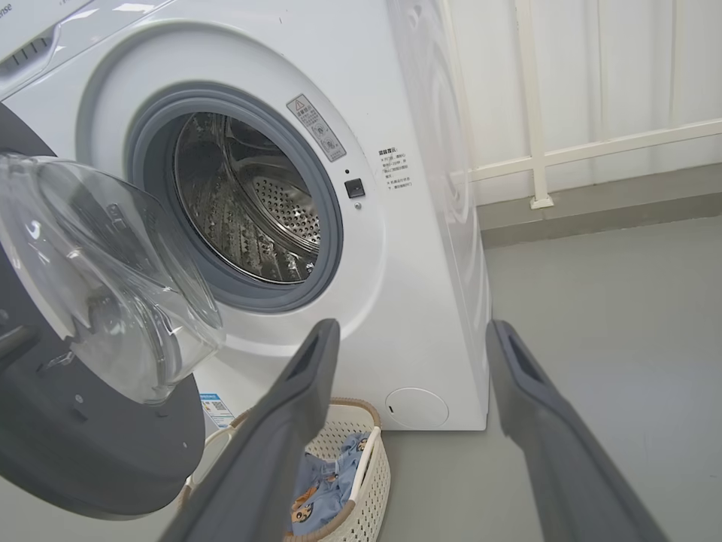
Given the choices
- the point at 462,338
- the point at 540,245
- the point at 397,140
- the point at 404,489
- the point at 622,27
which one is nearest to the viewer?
the point at 397,140

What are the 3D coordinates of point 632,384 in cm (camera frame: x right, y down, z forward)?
(45.9, 19.3, 58.0)

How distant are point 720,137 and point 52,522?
1844 millimetres

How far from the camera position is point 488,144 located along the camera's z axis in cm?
112.2

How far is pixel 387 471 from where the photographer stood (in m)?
0.546

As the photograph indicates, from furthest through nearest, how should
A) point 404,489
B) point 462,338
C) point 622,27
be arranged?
point 622,27 → point 404,489 → point 462,338

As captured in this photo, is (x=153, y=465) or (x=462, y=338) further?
(x=462, y=338)

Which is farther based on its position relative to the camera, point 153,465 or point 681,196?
point 681,196

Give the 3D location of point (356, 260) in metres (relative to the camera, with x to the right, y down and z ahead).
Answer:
(-0.008, -0.014, 0.492)

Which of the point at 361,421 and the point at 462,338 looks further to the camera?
the point at 361,421

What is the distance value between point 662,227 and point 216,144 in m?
1.171

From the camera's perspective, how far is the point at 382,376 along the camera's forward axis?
571 mm

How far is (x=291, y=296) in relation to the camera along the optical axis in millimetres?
571

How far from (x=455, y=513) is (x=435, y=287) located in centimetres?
32.7

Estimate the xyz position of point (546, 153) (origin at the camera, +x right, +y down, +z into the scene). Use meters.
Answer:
(0.558, -0.355, 1.069)

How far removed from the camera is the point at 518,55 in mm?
968

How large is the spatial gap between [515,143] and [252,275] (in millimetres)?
892

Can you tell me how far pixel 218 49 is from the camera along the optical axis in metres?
0.398

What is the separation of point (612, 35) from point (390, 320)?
97.2 cm

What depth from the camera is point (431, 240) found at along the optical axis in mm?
421

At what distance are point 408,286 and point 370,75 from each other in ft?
0.789

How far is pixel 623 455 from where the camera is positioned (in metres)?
0.487

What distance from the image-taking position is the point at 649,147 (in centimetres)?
98.5
